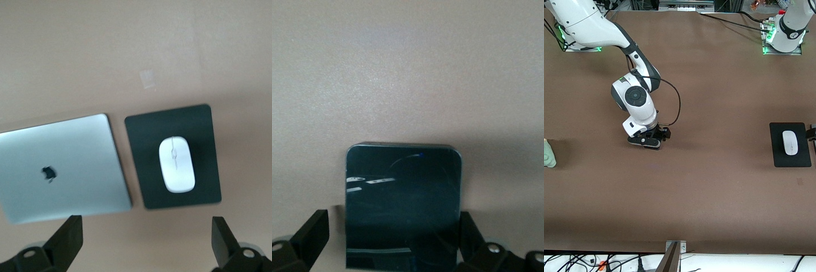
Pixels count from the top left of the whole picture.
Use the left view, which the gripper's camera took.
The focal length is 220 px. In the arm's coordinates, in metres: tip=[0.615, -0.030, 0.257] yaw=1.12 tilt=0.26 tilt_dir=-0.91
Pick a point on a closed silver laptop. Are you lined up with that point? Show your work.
Closed silver laptop: pixel (58, 170)
Going straight down, the gripper lands at: (172, 127)
Gap right in the image ≈ -0.236 m
Gap up in the image ≈ -0.090 m
Image right, in the arm's axes = (cos(yaw), sin(yaw)) = (cos(1.12), sin(1.12)) = (0.436, 0.900)
Image up, in the arm's axes = (-sin(yaw), cos(yaw)) = (-0.900, 0.436)
Move = gap right × image right + gap up × image up = -0.236 × (0.436, 0.900) + (-0.090) × (-0.900, 0.436) = (-0.022, -0.252) m
Target = tip + move = (0.615, -0.030) + (-0.022, -0.252) = (0.593, -0.282) m
Distance to move = √((-0.022)² + (-0.252)²) = 0.253 m
Lined up (within 0.02 m)? 0.253 ≥ 0.02, so no
